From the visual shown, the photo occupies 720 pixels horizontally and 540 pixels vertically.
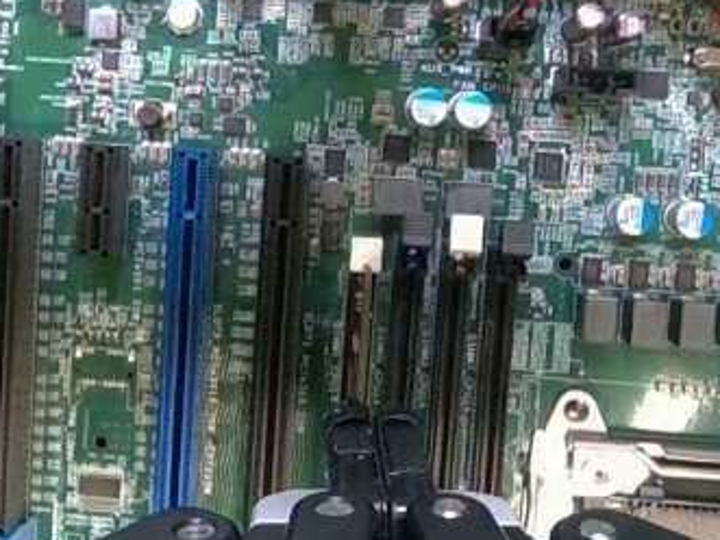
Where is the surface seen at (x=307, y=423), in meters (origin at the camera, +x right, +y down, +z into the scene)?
(-0.012, 0.034, 0.198)

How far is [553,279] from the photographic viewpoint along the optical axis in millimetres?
195

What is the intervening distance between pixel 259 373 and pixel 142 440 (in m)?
0.034

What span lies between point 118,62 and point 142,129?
16mm

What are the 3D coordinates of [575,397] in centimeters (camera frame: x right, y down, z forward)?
(4.7, 2.8, 19.6)

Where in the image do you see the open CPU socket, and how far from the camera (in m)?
(694, 477), 0.200 m

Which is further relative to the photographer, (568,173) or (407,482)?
(568,173)

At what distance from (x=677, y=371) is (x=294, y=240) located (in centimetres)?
9.0

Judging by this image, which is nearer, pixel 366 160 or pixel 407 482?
pixel 407 482

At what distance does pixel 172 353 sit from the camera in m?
0.188

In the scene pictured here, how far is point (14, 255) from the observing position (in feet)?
0.608

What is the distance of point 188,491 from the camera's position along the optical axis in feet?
0.640

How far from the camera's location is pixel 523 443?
7.83 inches

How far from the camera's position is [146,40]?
0.187 m

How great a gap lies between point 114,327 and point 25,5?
76 mm

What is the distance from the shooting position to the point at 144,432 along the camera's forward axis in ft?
0.652

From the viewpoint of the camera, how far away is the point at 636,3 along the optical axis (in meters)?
0.187
